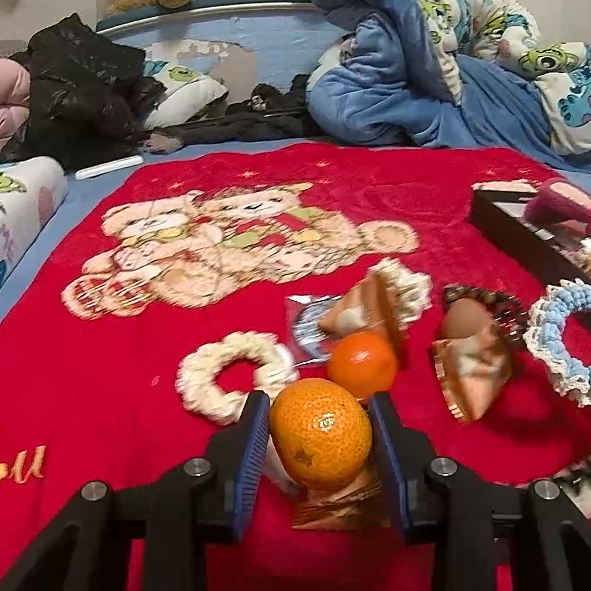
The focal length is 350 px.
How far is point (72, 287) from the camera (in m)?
0.261
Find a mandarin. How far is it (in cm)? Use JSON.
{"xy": [318, 425], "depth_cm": 10.1}
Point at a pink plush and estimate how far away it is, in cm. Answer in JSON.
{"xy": [557, 202], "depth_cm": 32.6}
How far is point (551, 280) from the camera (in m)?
0.275
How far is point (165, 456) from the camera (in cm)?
14.9
